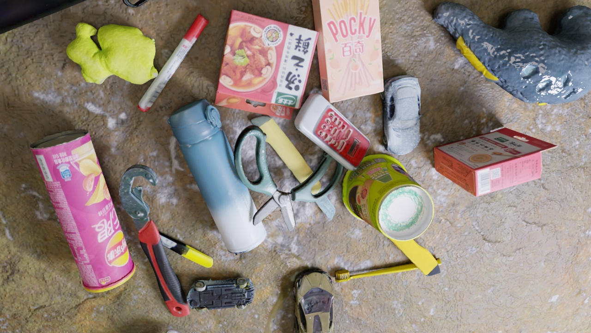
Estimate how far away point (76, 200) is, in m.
0.530
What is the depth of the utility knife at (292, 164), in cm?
63.0
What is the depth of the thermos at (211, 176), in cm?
58.6
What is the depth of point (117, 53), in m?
0.508
